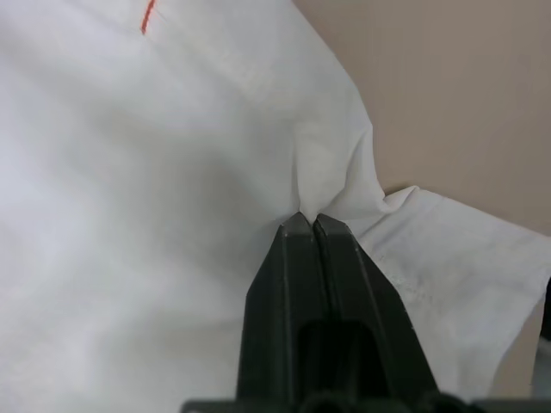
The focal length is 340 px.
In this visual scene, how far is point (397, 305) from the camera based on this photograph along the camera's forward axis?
0.209 feet

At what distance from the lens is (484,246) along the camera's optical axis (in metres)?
0.112

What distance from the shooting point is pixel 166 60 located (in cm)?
7.8

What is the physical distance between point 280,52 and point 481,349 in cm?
12.0

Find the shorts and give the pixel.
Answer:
[129, 172]

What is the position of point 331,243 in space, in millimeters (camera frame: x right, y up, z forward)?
(12, -8, 74)

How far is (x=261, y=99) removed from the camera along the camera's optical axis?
0.265 ft

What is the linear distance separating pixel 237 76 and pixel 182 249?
0.148ft

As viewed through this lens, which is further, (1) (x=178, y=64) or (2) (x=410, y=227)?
(2) (x=410, y=227)

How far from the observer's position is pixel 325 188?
0.091 metres

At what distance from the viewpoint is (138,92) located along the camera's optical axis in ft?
0.259

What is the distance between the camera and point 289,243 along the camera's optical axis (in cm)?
7.4

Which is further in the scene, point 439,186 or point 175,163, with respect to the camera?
point 439,186

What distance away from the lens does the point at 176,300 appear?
0.293ft

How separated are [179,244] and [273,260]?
0.028 metres

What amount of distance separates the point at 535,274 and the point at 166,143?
121 millimetres

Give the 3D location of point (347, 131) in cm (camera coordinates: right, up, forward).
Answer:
(1.9, 2.0, 8.9)
